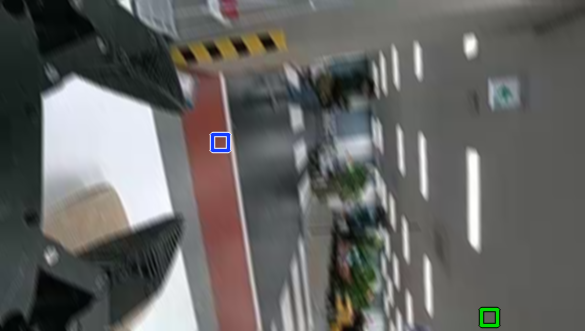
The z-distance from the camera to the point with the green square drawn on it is 369 cm.
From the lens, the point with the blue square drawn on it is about 279 cm away.
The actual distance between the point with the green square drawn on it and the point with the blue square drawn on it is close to 389 cm.
